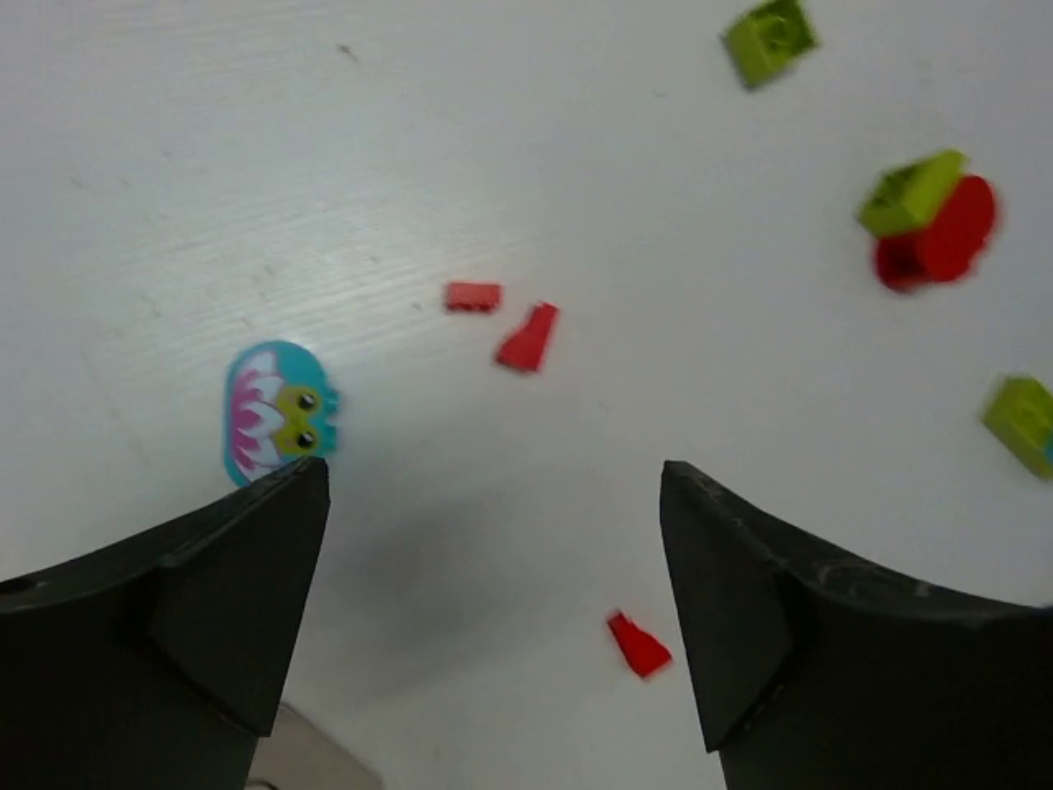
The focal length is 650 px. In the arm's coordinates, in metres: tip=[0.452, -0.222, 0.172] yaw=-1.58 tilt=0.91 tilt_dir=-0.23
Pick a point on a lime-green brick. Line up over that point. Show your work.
Lime-green brick: at (1017, 415)
Going straight down, the gripper lands at: (412, 436)
Error right in the picture ≈ 0.347 m
Error up in the picture ≈ 0.009 m
Picture right, in the arm's axes = (cos(yaw), sin(yaw)) = (cos(-1.58), sin(-1.58)) = (-0.009, -1.000)
Picture up, in the arm's axes = (-sin(yaw), cos(yaw)) = (1.000, -0.009)
Move = error right * picture right + error up * picture up = 0.347 * (-0.009, -1.000) + 0.009 * (1.000, -0.009) = (0.006, -0.347) m
New position = tip + move = (0.452, -0.222) + (0.006, -0.347) = (0.458, -0.569) m
Distance to move = sqrt(0.006^2 + (-0.347)^2) = 0.347 m
Lined up to begin with (within 0.02 m)? 0.347 >= 0.02, so no
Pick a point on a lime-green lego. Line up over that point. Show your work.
Lime-green lego: at (912, 193)
Going straight down, the gripper lands at: (412, 436)
Error right in the picture ≈ 0.251 m
Error up in the picture ≈ 0.124 m
Picture right, in the arm's axes = (cos(yaw), sin(yaw)) = (cos(-1.58), sin(-1.58)) = (-0.009, -1.000)
Picture up, in the arm's axes = (-sin(yaw), cos(yaw)) = (1.000, -0.009)
Move = error right * picture right + error up * picture up = 0.251 * (-0.009, -1.000) + 0.124 * (1.000, -0.009) = (0.122, -0.252) m
New position = tip + move = (0.452, -0.222) + (0.122, -0.252) = (0.574, -0.474) m
Distance to move = sqrt(0.122^2 + (-0.252)^2) = 0.280 m
Lined up to begin with (within 0.02 m)? 0.280 >= 0.02, so no
